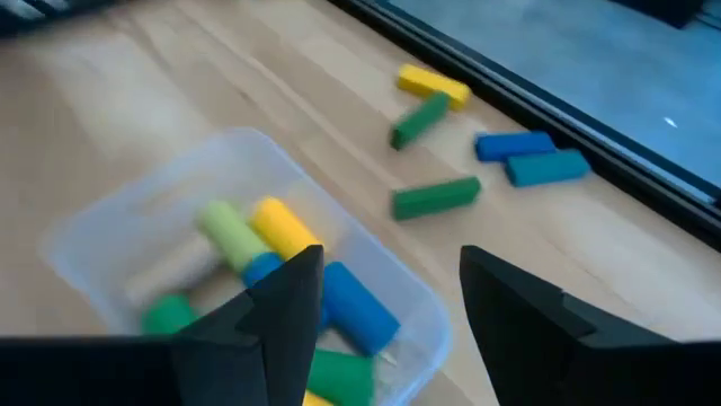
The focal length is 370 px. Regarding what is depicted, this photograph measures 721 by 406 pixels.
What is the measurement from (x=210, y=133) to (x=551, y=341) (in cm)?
36.3

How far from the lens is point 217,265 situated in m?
0.266

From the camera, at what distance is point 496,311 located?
0.085m

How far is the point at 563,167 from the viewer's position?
0.331 meters

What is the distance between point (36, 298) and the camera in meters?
0.268

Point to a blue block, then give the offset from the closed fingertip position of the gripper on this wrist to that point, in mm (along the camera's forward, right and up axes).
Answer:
(358, 312), offset (126, -13, -50)

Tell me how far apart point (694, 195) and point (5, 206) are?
59.5cm

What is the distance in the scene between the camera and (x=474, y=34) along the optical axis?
200.0 centimetres

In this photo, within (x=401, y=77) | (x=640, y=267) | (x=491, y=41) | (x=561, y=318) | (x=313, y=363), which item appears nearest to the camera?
(x=561, y=318)

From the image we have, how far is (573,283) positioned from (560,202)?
0.077 metres

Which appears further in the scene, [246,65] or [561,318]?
[246,65]

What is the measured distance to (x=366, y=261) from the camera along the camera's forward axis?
0.272m

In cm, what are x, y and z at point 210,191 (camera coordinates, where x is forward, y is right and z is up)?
(32.1, -13.4, 1.3)

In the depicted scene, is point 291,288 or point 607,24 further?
point 607,24

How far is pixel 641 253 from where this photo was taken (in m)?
0.298

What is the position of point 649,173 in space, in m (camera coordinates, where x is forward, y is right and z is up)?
(0.325, 0.257, 0.030)

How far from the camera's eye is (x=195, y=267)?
25.3cm

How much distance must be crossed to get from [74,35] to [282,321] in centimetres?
57.5
